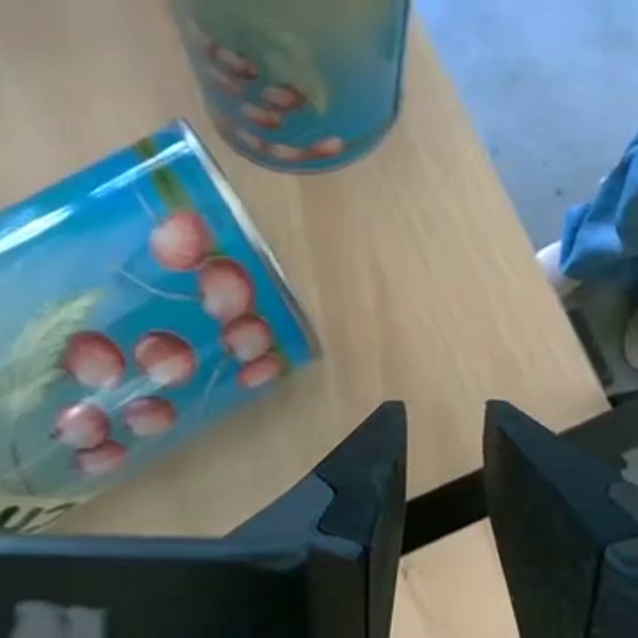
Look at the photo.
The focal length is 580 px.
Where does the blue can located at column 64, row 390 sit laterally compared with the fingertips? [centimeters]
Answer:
Maybe 7.4cm left.
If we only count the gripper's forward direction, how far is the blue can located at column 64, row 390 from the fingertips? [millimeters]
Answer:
The blue can located at column 64, row 390: 5mm.
